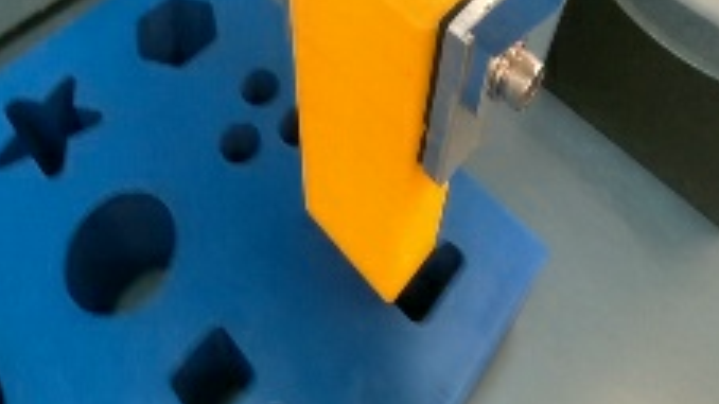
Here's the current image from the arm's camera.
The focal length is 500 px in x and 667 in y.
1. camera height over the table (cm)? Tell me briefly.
The lens's height over the table is 21.8cm.
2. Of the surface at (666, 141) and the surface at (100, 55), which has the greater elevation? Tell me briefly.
The one that's higher is the surface at (100, 55).
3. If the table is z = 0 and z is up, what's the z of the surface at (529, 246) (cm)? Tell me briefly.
The surface at (529, 246) is 4.9cm above the table.
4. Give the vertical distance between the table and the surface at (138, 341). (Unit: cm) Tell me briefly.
The surface at (138, 341) is 4.8cm above the table.
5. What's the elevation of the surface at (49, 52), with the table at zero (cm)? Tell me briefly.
The surface at (49, 52) is 4.8cm above the table.
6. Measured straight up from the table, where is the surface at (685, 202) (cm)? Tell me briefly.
The surface at (685, 202) is 0.0cm above the table.
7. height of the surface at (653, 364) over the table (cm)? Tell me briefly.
The surface at (653, 364) is 0.0cm above the table.
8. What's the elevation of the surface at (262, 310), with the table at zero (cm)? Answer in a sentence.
Measured up from the table, the surface at (262, 310) is at 4.8cm.
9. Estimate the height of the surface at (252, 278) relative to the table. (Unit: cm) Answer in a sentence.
Measured up from the table, the surface at (252, 278) is at 4.8cm.
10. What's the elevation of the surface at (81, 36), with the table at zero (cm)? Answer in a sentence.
Measured up from the table, the surface at (81, 36) is at 4.8cm.
